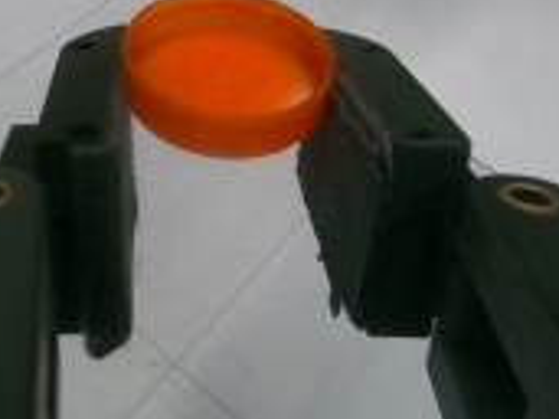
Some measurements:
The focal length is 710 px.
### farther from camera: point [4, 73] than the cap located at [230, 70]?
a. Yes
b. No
a

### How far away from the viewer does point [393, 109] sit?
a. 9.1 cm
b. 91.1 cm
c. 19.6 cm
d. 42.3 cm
a

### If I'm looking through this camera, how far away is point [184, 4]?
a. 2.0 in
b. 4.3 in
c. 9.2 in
b

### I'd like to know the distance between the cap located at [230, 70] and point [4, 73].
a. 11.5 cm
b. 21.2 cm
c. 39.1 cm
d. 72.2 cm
a

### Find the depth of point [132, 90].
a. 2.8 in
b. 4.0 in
b

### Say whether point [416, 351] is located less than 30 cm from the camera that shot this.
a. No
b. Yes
b

